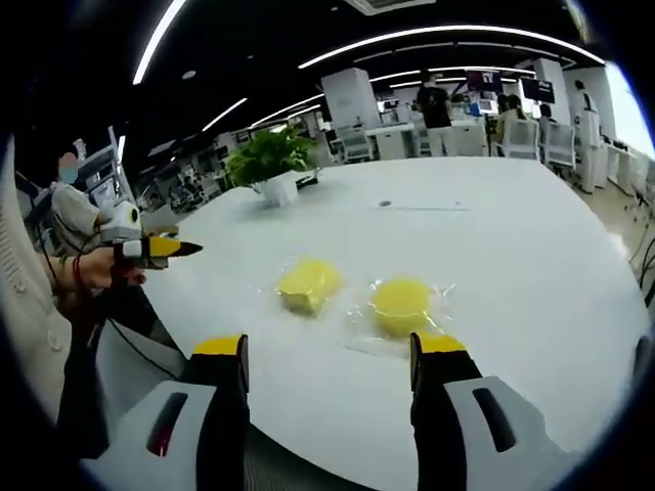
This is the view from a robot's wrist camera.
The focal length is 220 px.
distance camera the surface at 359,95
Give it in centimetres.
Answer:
439.0 centimetres
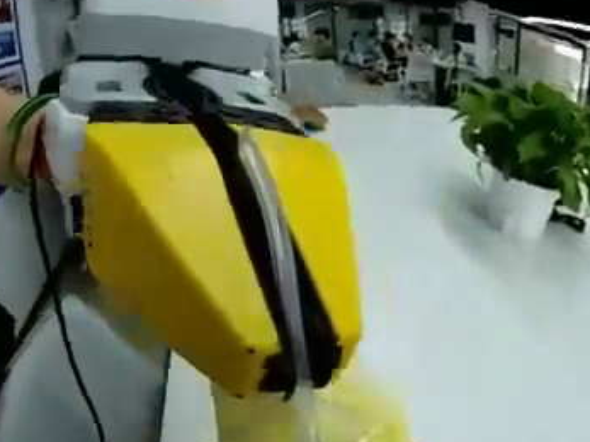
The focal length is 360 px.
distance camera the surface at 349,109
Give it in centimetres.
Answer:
169.3 centimetres
